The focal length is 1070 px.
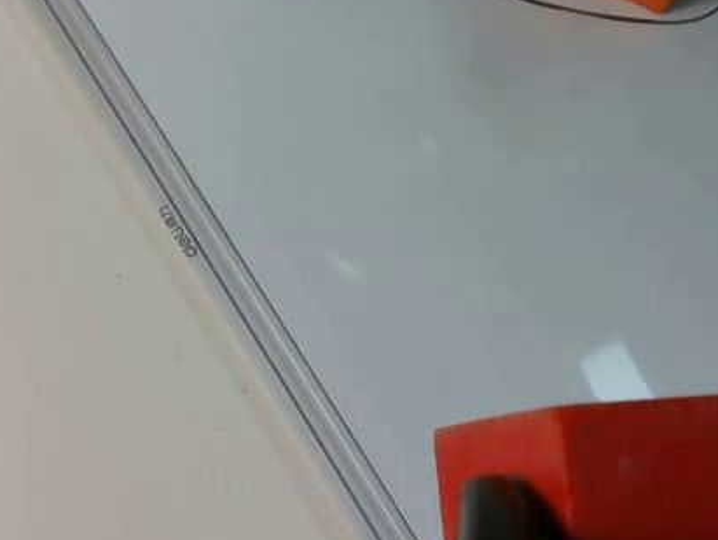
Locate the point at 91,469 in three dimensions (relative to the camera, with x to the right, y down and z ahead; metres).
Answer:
(-0.086, 0.064, 0.350)

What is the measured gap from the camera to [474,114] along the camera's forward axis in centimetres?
40.0

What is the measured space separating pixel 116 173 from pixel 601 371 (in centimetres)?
18.5

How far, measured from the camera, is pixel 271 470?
0.353 m

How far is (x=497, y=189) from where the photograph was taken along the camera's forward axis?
39.0 cm

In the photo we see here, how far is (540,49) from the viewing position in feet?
1.350

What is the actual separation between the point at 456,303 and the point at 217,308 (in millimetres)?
83

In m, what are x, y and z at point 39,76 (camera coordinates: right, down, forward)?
(-0.118, -0.072, 0.399)

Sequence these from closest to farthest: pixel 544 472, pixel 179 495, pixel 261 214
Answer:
pixel 544 472
pixel 179 495
pixel 261 214

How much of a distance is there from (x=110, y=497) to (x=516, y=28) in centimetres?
22.8

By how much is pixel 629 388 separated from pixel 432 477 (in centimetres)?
7.5

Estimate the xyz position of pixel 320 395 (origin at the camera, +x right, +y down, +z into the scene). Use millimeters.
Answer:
(-13, 42, 362)

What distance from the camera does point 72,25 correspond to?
404mm

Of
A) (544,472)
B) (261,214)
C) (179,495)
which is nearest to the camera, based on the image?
(544,472)

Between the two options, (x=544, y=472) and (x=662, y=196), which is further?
(x=662, y=196)

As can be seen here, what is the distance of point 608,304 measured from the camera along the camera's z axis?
0.378 metres

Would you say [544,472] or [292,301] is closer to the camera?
[544,472]

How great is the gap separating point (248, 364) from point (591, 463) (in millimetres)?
261

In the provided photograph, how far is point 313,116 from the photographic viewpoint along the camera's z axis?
396 mm

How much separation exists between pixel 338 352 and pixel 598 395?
0.090 meters

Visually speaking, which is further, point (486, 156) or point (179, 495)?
point (486, 156)

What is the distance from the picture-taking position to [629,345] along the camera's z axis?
14.69 inches

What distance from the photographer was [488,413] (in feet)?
1.187
